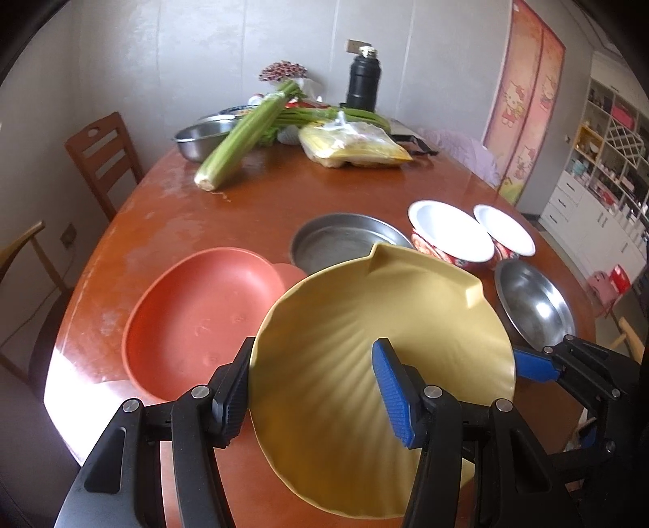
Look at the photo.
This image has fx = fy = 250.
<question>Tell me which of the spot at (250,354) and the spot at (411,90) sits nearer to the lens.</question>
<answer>The spot at (250,354).</answer>
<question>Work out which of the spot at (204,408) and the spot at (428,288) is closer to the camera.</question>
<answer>The spot at (204,408).</answer>
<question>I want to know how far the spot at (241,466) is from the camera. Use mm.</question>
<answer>131 mm.</answer>
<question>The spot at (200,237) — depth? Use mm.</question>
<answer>286 mm.</answer>
